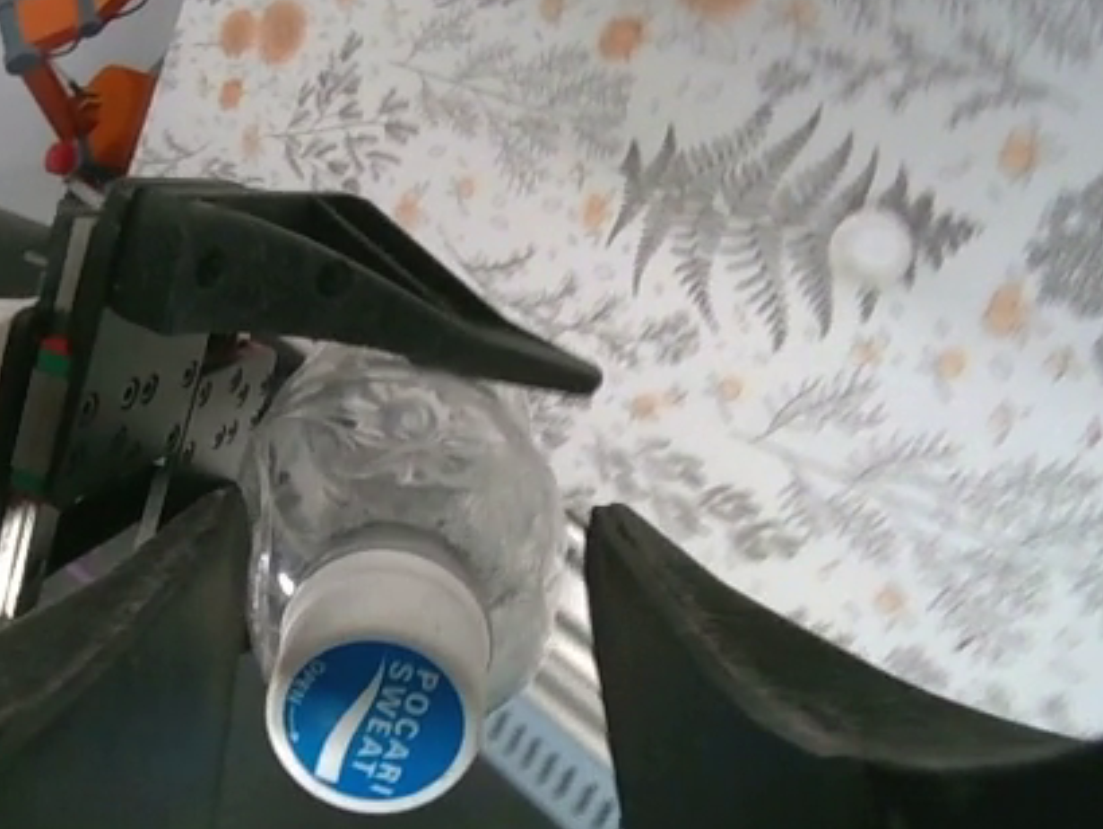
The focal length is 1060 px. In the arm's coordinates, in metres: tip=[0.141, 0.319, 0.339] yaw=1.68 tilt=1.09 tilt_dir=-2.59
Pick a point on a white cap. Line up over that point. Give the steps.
White cap: at (377, 690)
Where the gripper would land: (969, 474)
Gap right in the picture ≈ 0.004 m
Gap up in the picture ≈ -0.022 m
Picture right, in the arm's axes = (cos(yaw), sin(yaw)) = (cos(1.68), sin(1.68)) = (-0.109, 0.994)
Picture up, in the arm's axes = (-sin(yaw), cos(yaw)) = (-0.994, -0.109)
Move = gap right · picture right + gap up · picture up = 0.004 · (-0.109, 0.994) + (-0.022) · (-0.994, -0.109) = (0.021, 0.006) m
Target = tip + move = (0.141, 0.319) + (0.021, 0.006) = (0.162, 0.325) m
Length of the move = √(0.021² + 0.006²) = 0.022 m
Lined up already (within 0.02 m)? 0.022 ≥ 0.02, so no
